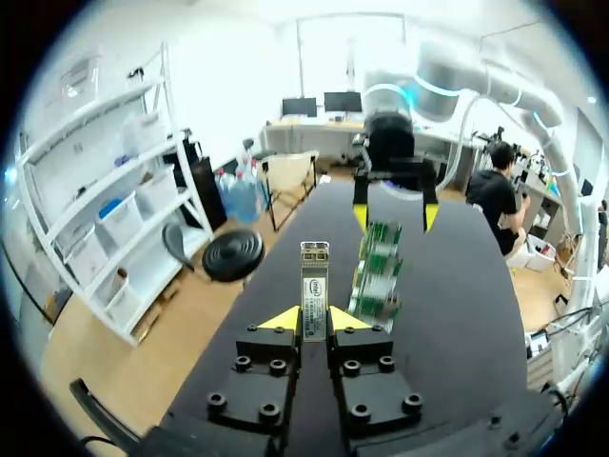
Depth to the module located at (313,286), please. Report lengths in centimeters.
11.1

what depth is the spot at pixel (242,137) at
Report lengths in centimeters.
234.8

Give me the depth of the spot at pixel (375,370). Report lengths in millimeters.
67

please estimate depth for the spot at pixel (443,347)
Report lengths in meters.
0.268

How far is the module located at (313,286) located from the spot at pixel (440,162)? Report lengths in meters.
2.922

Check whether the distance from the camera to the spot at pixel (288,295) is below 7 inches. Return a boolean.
False

